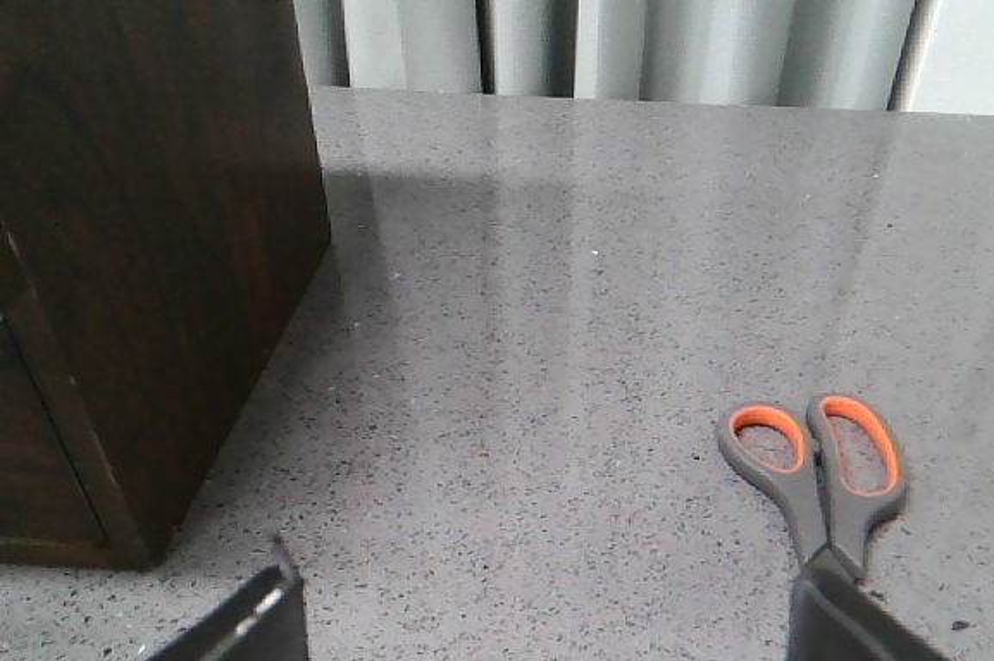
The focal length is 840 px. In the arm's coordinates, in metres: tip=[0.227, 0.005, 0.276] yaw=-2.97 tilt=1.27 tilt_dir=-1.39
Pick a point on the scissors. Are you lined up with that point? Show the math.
Scissors: pixel (832, 517)
Where the gripper would land if it went straight down: below the image
Gap right in the image ~ 0.105 m
Gap up in the image ~ 0.160 m
Image right, in the arm's axes = (cos(yaw), sin(yaw)) = (cos(-2.97), sin(-2.97)) = (-0.985, -0.171)
Image up, in the arm's axes = (-sin(yaw), cos(yaw)) = (0.171, -0.985)
Move = gap right * image right + gap up * image up = 0.105 * (-0.985, -0.171) + 0.160 * (0.171, -0.985) = (-0.076, -0.176) m
Goal = tip + move = (0.227, 0.005) + (-0.076, -0.176) = (0.151, -0.171) m
Length of the move = sqrt((-0.076)**2 + (-0.176)**2) = 0.192 m
Lined up (within 0.02 m)? 0.192 >= 0.02, so no
